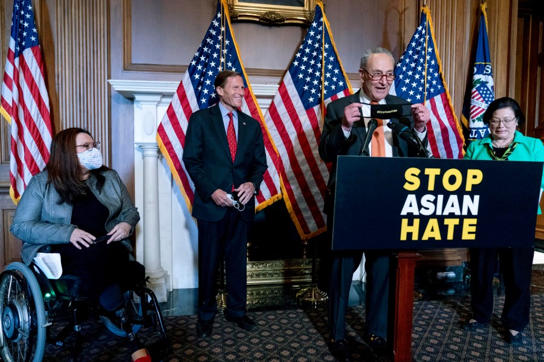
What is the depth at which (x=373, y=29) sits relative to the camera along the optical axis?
3.69 meters

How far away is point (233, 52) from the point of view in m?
3.18

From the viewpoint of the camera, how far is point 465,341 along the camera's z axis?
97.1 inches

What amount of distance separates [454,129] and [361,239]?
2454 millimetres

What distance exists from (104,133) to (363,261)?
252 cm

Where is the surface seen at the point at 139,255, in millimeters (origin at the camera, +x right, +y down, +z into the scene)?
(-1104, 621, 3422)

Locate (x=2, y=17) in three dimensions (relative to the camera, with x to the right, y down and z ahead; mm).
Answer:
(-2088, -1269, 3182)

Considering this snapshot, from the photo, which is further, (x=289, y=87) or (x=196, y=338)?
(x=289, y=87)

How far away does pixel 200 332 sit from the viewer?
253 centimetres

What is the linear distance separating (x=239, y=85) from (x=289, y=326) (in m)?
1.60

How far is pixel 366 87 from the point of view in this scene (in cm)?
212

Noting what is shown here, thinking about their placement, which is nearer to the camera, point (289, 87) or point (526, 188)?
point (526, 188)

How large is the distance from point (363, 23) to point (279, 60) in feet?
2.74

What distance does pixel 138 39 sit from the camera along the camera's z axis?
11.0 ft

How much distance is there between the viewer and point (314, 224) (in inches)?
130

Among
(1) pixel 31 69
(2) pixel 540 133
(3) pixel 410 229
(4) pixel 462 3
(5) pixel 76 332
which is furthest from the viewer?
(2) pixel 540 133

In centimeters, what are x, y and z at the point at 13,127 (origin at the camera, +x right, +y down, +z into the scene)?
(-190, -39, 302)

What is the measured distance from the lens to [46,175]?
7.11 feet

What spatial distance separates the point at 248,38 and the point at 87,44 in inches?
50.9

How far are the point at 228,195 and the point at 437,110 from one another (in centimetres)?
206

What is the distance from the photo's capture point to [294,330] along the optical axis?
262 cm

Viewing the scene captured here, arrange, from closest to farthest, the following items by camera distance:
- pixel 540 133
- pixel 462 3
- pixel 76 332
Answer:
pixel 76 332 → pixel 462 3 → pixel 540 133

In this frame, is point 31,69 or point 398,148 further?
point 31,69
